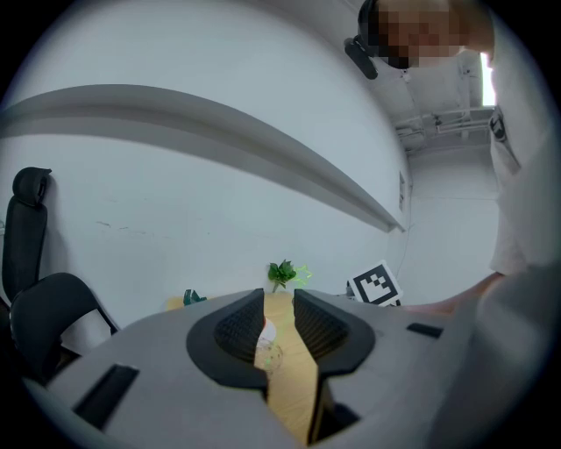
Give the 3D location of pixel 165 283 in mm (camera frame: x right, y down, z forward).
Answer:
(-504, 258, 436)

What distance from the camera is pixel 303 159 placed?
669 mm

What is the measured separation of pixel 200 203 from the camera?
50.2 cm

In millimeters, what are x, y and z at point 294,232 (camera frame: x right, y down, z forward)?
(80, 49, 766)

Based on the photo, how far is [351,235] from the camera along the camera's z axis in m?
1.104

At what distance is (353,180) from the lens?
0.773 m

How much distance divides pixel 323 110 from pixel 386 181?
41.34 inches

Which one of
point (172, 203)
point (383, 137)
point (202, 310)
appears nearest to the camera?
point (202, 310)

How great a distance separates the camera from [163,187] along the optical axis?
0.417m

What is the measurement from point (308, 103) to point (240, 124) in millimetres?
391

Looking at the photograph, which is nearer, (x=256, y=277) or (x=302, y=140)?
(x=302, y=140)

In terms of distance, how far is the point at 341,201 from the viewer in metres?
0.979

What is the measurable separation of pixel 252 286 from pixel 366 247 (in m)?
1.280

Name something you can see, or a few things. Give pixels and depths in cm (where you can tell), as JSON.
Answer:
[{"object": "tabletop", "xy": [293, 386]}, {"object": "plant", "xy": [282, 274], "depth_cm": 69.7}, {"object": "cup", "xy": [269, 352]}]

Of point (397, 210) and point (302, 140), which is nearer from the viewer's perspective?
point (302, 140)

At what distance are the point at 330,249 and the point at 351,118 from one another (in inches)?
40.05

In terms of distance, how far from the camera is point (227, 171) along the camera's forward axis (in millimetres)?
546

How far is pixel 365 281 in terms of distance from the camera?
17.6cm
